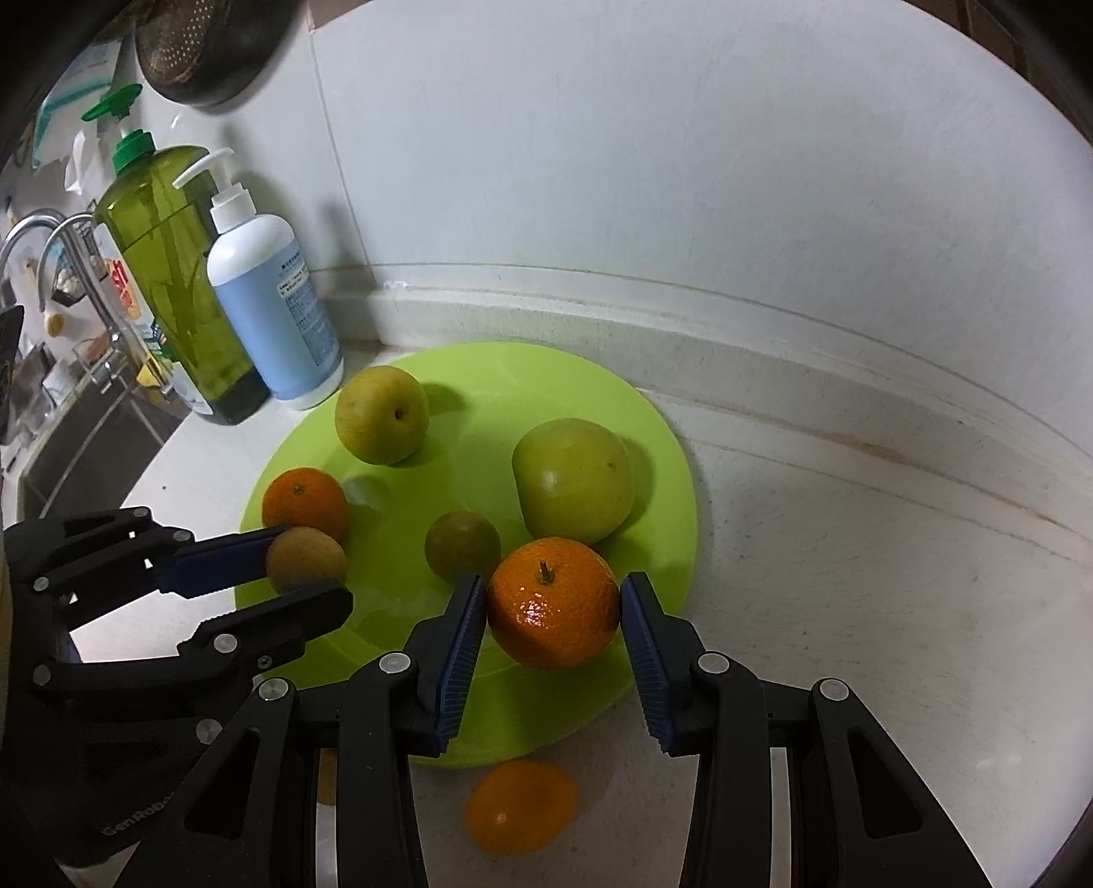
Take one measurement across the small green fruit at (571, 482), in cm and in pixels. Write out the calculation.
Actual span ≈ 4.2 cm
Edge pixels: (518, 493), (631, 471)
Apparent span = √((631 - 518)² + (493 - 471)²) = 115 px
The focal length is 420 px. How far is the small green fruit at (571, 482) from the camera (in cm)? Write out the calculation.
Depth = focal length × actual span / apparent span = 420 × 4.2 / 115 = 15.3 cm
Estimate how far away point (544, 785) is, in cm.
10.0
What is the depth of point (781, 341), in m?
0.188
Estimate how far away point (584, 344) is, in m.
0.231
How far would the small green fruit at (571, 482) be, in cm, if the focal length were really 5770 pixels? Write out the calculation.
Depth = focal length × actual span / apparent span = 5770 × 4.2 / 115 = 210.7 cm
